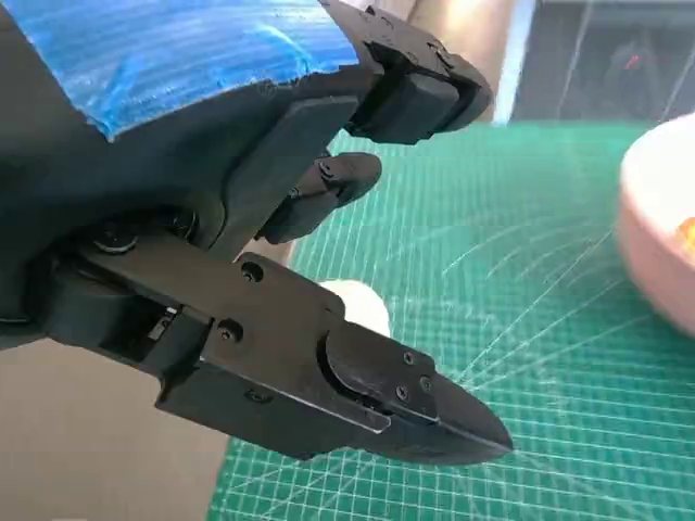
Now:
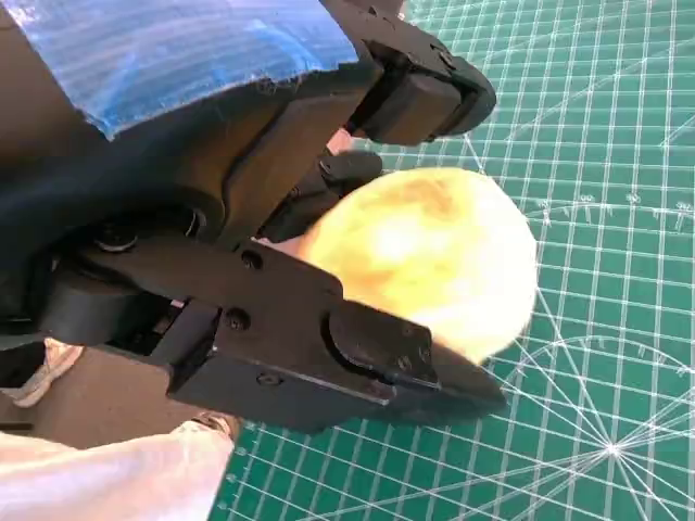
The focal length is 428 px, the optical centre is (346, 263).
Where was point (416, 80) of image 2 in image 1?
moved
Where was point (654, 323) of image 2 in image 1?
[439, 355]
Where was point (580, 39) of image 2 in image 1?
[405, 223]
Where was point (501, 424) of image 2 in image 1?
hidden
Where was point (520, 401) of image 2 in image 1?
hidden
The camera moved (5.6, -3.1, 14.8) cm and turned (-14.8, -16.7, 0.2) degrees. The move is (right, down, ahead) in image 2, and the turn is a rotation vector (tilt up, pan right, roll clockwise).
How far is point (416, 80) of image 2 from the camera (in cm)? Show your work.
In image 1: it moved, so can't triangulate
Depth ~ 11.2 cm
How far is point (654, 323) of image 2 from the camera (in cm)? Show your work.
In image 1: (439, 355)
Lens distortion: small
With the camera's turn undone = (439, 355) rotated by (14.8, 16.7, -0.2) degrees = (580, 246)
Shift in y = 246 - 323 = -77 px
Pixels from centre = 246 - 263 = -17 px
Depth = (focal length * move down - pixels from centre * move ahead) / shift = (428 * (-3.1) - (-17) * 14.8) / (-77) = (-1326.8 - (-251.6)) / (-77) = -1075.2 / (-77) = 14.0 cm
